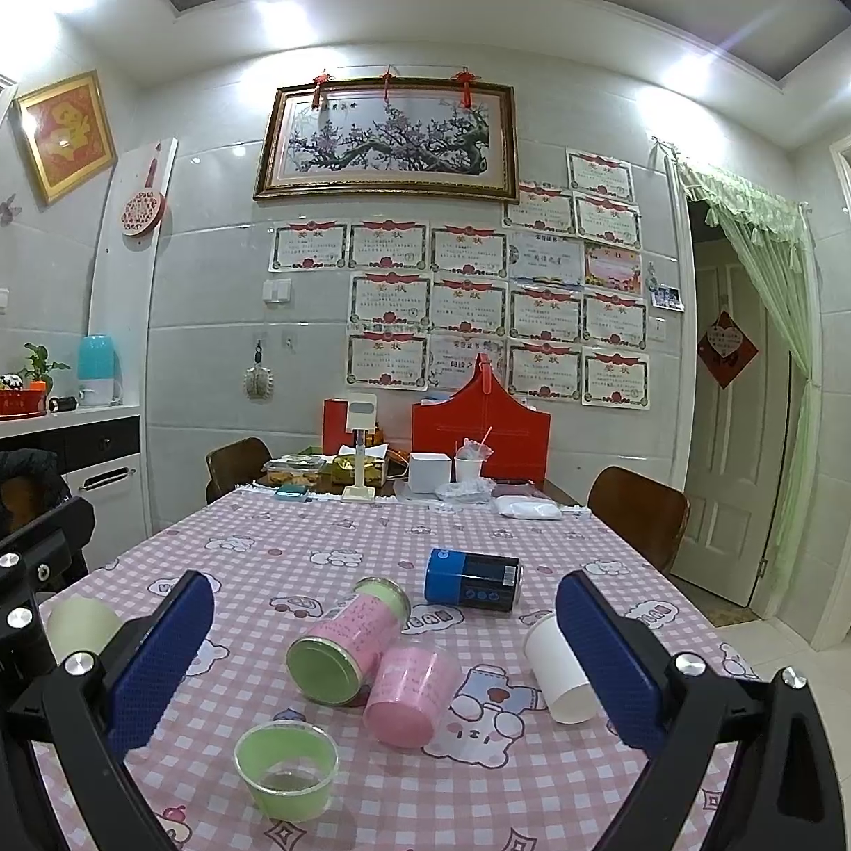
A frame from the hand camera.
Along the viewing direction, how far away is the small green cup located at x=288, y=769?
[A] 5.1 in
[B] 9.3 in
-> [B]
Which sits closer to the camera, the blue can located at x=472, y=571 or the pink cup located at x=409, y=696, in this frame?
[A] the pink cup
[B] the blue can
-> [A]
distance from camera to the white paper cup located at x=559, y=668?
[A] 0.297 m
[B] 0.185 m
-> [A]
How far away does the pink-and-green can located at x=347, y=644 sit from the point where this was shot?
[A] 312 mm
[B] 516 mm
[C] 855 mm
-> [A]
